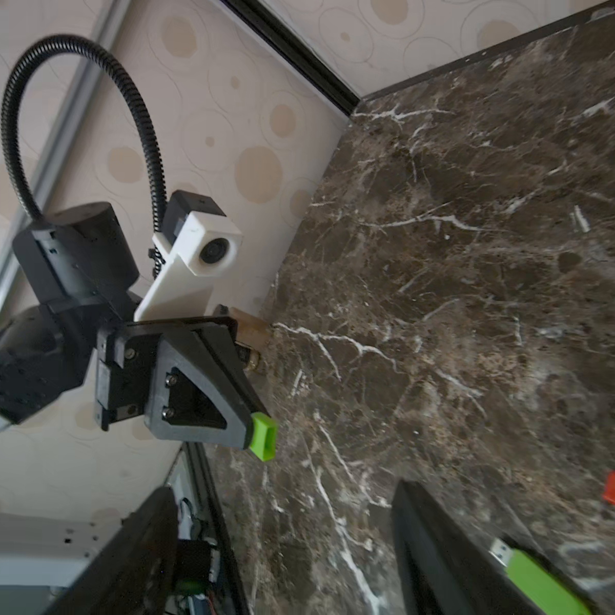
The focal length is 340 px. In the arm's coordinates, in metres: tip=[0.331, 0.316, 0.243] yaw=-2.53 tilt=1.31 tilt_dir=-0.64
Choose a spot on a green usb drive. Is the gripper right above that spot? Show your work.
Green usb drive: pixel (549, 594)
Going straight down, the gripper lands at: (586, 565)
Error right in the image: about -0.024 m
Error up in the image: about -0.013 m
Image right, in the arm's axes = (cos(yaw), sin(yaw)) = (cos(-2.53), sin(-2.53)) = (-0.819, -0.574)
Image up, in the arm's axes = (-sin(yaw), cos(yaw)) = (0.574, -0.819)
Move = error right * image right + error up * image up = -0.024 * (-0.819, -0.574) + (-0.013) * (0.574, -0.819) = (0.012, 0.024) m
Goal = tip + move = (0.331, 0.316) + (0.012, 0.024) = (0.343, 0.340) m
Length of the move = sqrt(0.012^2 + 0.024^2) = 0.027 m
Lined up (within 0.02 m)? 0.027 >= 0.02, so no
